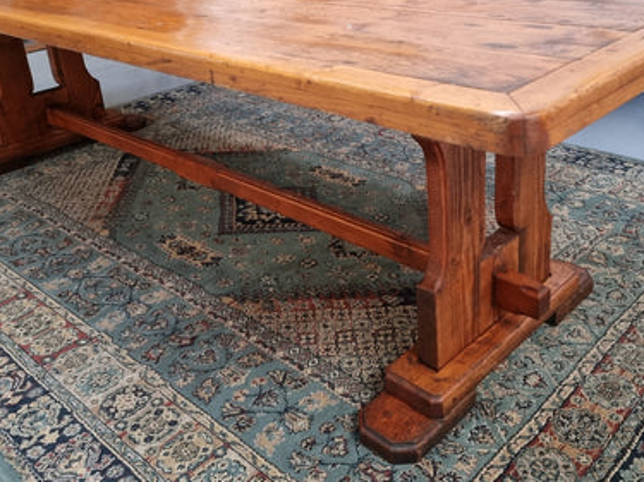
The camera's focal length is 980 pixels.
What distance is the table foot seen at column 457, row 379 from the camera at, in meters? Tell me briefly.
Approximately 2.16 metres.
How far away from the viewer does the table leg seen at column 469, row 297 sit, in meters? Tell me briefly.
It's roughly 2.23 metres from the lens.
